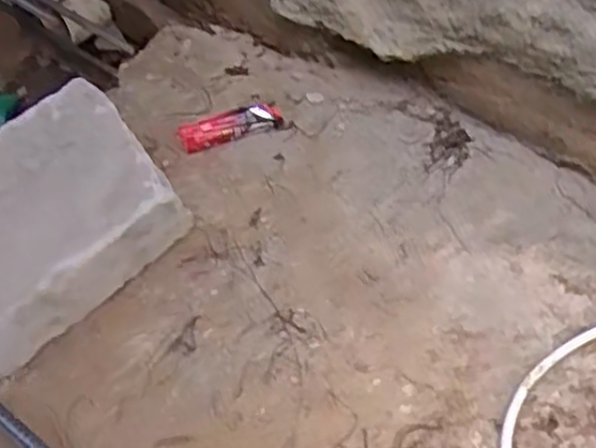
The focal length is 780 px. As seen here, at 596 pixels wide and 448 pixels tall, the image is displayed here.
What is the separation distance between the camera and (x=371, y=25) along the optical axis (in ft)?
2.779

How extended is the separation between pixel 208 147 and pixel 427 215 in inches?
10.56

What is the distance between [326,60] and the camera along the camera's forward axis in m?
0.936

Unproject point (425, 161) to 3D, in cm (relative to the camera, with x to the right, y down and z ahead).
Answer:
(13.8, -6.8, 85.3)

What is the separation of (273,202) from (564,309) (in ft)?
1.029

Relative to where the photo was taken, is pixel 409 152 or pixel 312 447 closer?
pixel 312 447

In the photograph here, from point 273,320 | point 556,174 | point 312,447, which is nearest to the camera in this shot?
point 312,447

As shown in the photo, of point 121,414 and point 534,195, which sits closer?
point 121,414

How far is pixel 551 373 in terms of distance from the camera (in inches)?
27.04

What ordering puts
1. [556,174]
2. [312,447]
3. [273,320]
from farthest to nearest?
1. [556,174]
2. [273,320]
3. [312,447]

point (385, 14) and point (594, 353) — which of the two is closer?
point (594, 353)

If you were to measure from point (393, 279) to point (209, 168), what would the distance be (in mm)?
254

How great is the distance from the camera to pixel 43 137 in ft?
2.705

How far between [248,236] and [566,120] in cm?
33.8

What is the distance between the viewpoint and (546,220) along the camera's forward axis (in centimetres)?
78.5

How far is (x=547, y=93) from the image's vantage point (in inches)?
30.06

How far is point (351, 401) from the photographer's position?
0.685 meters

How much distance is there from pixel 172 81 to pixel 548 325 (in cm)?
55.7

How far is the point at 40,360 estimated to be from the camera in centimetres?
73.9

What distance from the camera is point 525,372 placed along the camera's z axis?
0.688m

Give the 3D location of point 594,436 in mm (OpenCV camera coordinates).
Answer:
(246, 176, 653)

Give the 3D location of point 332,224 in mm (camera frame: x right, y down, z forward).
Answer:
(35, 1, 812)

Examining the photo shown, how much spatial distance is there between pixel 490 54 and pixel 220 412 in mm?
435
